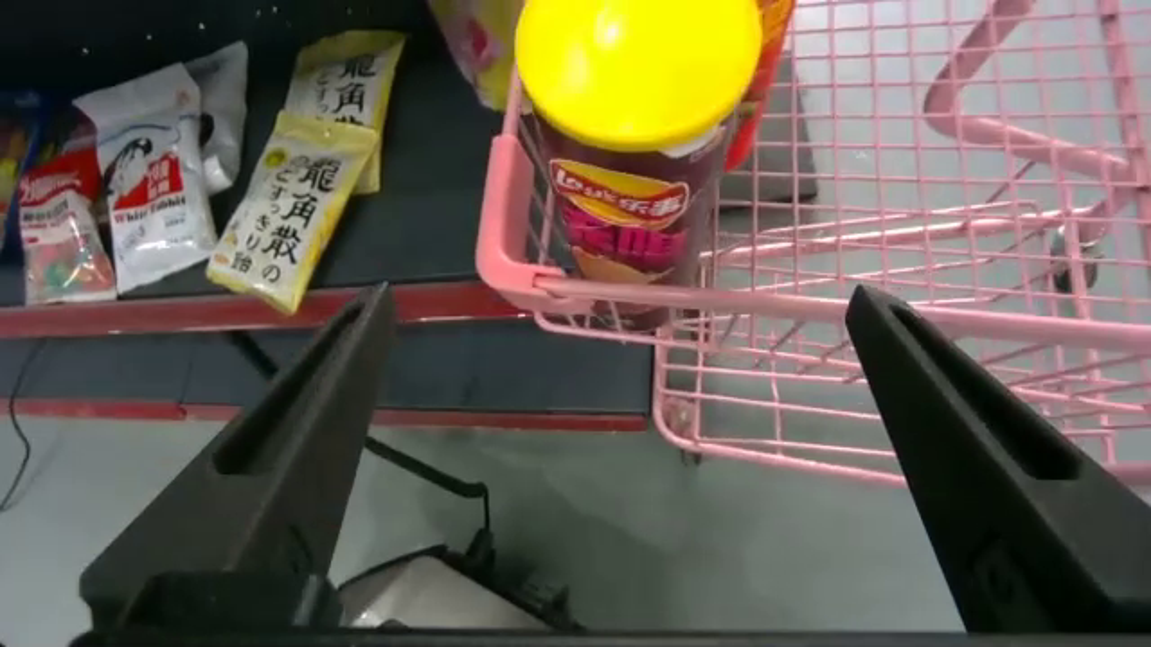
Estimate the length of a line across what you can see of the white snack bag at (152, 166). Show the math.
True size ≈ 21.1 cm
Opposite edges: (133, 81), (176, 270)
Size in the image = √((176 − 133)² + (270 − 81)²) = 194 px
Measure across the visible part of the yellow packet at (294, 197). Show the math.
True size ≈ 18.3 cm
Opposite edges: (250, 291), (331, 122)
Size in the image = √((331 − 250)² + (291 − 122)²) = 187 px
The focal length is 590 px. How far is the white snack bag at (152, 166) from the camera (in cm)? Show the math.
Depth = focal length × true size / size in the image = 590 × 21.1 / 194 = 64.2 cm
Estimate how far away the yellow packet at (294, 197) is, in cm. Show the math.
Depth = focal length × true size / size in the image = 590 × 18.3 / 187 = 57.7 cm
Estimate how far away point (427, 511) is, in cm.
99.6
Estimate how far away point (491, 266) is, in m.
0.253
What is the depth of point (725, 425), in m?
0.896
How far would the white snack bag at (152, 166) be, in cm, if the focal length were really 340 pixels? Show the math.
Depth = focal length × true size / size in the image = 340 × 21.1 / 194 = 37.0 cm
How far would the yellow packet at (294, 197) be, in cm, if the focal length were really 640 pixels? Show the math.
Depth = focal length × true size / size in the image = 640 × 18.3 / 187 = 62.6 cm
